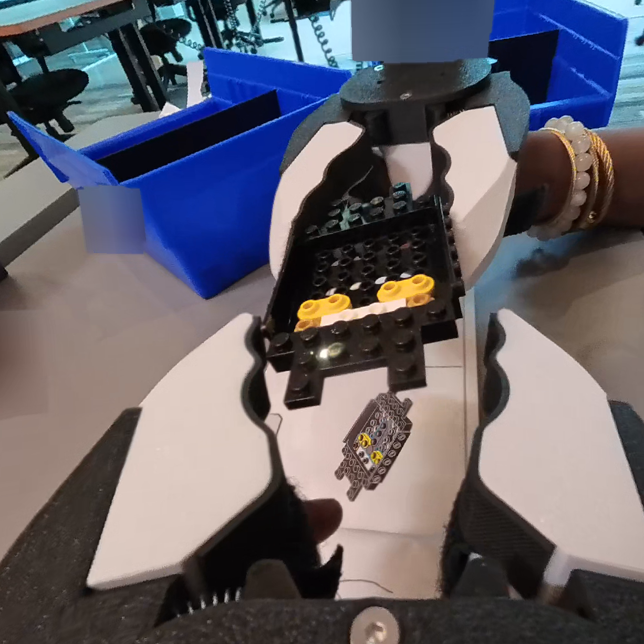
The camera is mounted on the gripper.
Pixel 609,238 has a depth from the camera of 29 cm.
The image puts pixel 56,97 at a depth of 244 cm.
Relative to the camera, pixel 599,228 sits at a depth of 30 cm.
Pixel 40,569 has a depth from the camera of 7 cm.
Of pixel 165,405 and pixel 633,474, the shallower in depth is pixel 633,474.
A straight line from pixel 40,569 to pixel 633,474 would be 9 cm long.
The z-distance from the camera to pixel 188,243 is 31 cm.
